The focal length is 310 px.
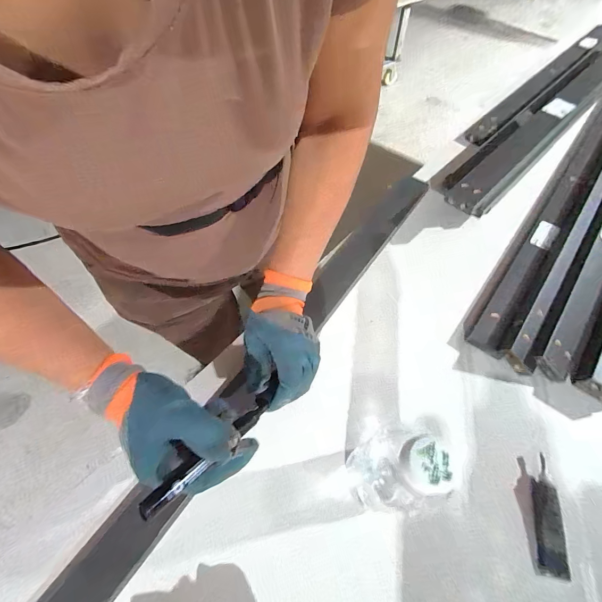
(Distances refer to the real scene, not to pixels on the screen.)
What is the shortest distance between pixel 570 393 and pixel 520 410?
0.071m

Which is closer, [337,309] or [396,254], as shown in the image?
[337,309]

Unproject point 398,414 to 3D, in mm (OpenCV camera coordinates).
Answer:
(124, 145, 401)

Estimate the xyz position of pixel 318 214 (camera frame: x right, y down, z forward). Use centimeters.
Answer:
(1.9, -9.4, 33.9)

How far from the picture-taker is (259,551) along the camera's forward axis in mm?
331

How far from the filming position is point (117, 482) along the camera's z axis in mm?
363

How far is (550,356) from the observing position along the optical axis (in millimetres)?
417

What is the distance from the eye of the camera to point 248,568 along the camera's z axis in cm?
32.5

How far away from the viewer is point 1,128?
0.536 ft

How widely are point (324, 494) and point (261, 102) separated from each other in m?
0.385

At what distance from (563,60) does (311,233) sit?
1107 mm

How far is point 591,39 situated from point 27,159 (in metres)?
1.369

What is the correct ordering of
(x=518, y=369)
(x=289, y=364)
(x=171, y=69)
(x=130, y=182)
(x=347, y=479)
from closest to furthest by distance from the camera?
(x=171, y=69), (x=130, y=182), (x=289, y=364), (x=347, y=479), (x=518, y=369)

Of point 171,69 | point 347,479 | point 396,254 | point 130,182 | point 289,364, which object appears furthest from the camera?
point 396,254

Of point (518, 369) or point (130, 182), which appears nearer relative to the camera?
point (130, 182)

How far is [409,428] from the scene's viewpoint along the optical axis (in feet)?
1.283

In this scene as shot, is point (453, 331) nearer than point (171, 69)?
No

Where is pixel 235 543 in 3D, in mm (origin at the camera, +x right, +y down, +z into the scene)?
(-70, 259, 336)

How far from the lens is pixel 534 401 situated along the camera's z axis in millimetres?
406

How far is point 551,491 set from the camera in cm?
34.7

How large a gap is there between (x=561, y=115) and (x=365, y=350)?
2.113 ft

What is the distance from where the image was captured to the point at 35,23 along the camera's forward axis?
14.9 cm

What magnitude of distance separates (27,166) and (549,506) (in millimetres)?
552
